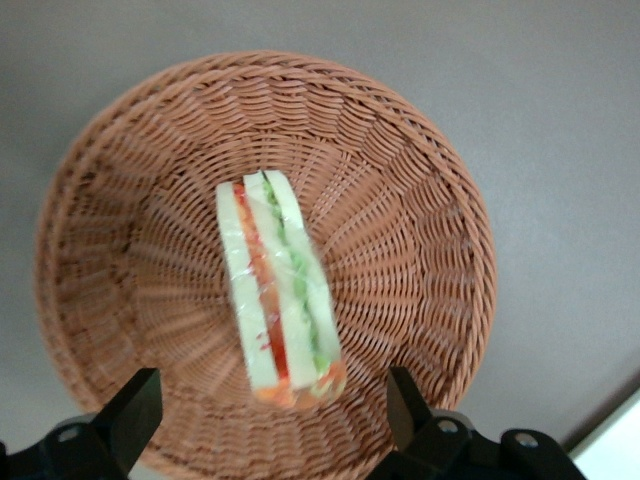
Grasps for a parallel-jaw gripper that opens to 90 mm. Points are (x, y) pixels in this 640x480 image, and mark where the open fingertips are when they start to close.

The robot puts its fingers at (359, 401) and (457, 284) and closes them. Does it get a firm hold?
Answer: No

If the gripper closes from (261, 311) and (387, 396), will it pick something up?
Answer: No

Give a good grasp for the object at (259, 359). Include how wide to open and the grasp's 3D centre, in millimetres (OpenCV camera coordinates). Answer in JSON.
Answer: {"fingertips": [[233, 358], [350, 296]], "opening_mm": 69, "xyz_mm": [-16, 42, 198]}

